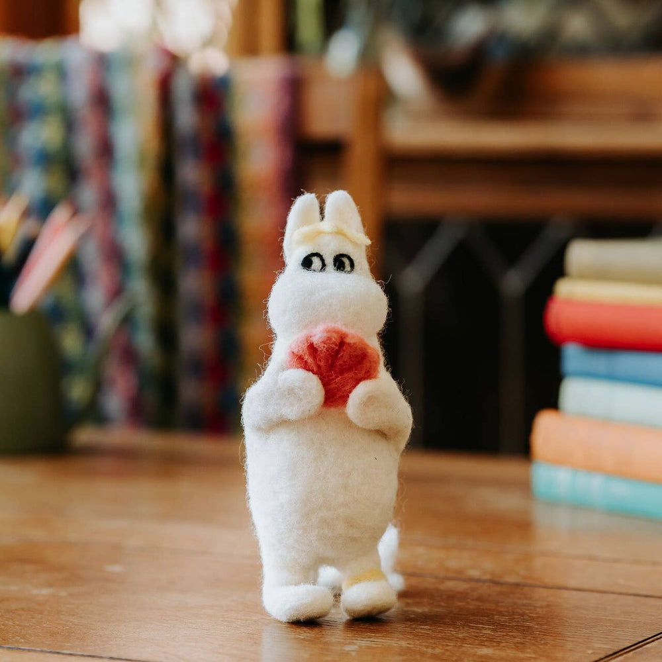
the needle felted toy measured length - 14.6 centimeters
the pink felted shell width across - 3.1 centimeters
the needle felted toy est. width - 5.8 centimeters
